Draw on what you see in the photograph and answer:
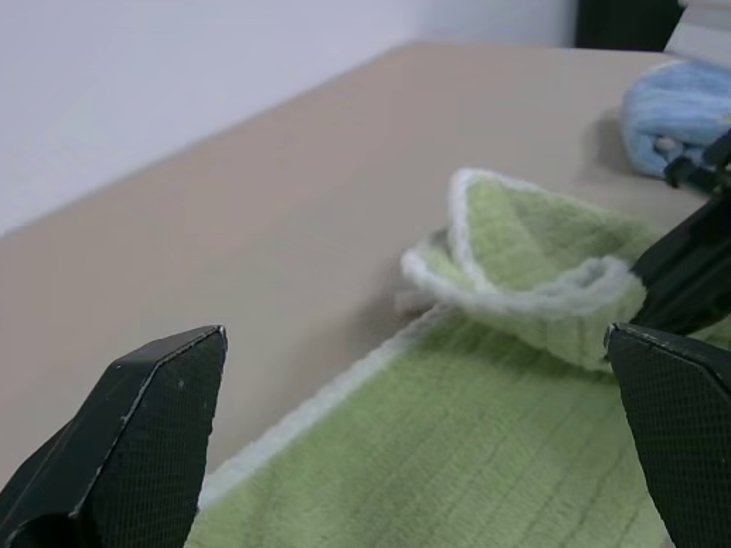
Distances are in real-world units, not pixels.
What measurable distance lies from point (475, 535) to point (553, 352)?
0.075 metres

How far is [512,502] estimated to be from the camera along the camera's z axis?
0.179m

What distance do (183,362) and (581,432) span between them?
0.159m

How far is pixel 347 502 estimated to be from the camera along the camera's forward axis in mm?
186

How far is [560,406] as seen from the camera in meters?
0.206

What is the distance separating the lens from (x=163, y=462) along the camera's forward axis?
0.237 ft

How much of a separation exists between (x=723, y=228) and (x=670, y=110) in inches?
8.69

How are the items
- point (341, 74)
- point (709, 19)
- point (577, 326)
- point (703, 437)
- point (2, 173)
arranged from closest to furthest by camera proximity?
point (703, 437) → point (709, 19) → point (577, 326) → point (2, 173) → point (341, 74)

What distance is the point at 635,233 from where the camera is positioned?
0.248m

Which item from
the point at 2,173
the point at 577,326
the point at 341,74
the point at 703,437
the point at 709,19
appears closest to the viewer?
the point at 703,437

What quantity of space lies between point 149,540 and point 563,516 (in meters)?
0.143

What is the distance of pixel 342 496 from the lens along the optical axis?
0.188 meters

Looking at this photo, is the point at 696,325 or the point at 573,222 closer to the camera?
the point at 696,325

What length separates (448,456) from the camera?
0.196 metres

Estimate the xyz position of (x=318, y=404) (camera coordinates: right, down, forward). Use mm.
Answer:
(-19, 53, 224)

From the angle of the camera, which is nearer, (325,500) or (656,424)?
(656,424)

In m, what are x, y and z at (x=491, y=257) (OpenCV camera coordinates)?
(0.054, -0.007, 0.242)

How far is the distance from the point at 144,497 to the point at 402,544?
12.7 centimetres

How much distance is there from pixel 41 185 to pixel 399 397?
0.341 meters

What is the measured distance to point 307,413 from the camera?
221 mm

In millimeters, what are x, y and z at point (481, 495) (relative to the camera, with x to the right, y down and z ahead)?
(39, 74, 183)

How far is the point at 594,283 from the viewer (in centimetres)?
20.2

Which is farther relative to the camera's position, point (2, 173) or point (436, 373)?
point (2, 173)
